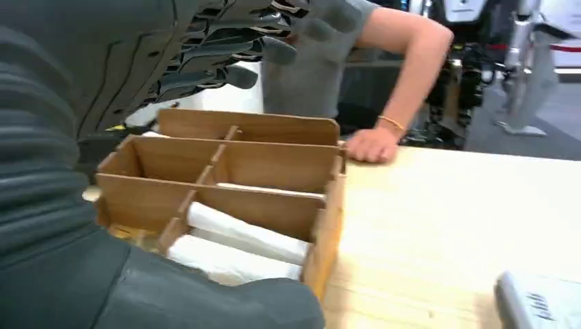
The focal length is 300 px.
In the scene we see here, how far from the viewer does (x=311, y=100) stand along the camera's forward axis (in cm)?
63.9

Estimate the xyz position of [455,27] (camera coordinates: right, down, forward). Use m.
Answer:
(0.621, -0.519, 1.101)

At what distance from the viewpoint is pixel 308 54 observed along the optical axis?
58.2cm

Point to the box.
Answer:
(274, 164)

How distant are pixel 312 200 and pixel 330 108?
0.505m

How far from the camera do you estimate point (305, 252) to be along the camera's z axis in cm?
17.7

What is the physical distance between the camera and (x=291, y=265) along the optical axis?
0.571 feet

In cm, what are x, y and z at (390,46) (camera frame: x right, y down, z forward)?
(17.7, -21.2, 52.0)

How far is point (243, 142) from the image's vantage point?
0.769 feet

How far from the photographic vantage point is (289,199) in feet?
0.633

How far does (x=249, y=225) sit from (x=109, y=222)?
143mm

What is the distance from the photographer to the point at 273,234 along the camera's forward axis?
18.9cm

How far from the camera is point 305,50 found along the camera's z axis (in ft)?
1.904
